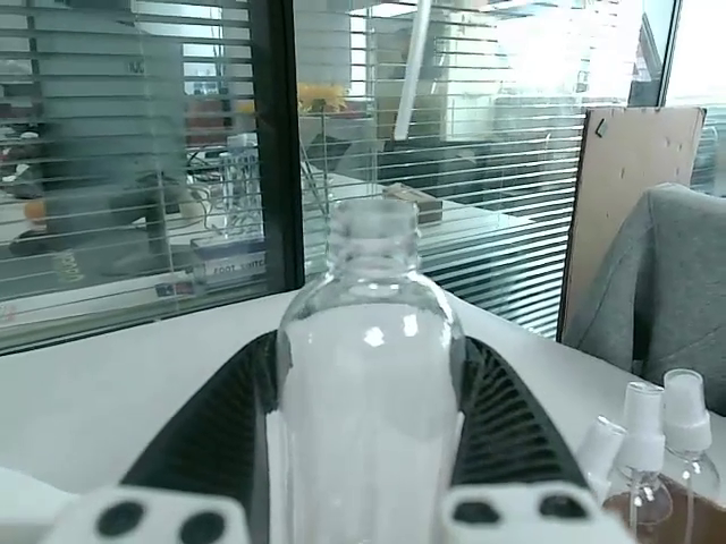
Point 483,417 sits 10 cm from the camera.
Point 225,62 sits 75 cm from the camera.
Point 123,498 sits 7 cm from the camera.
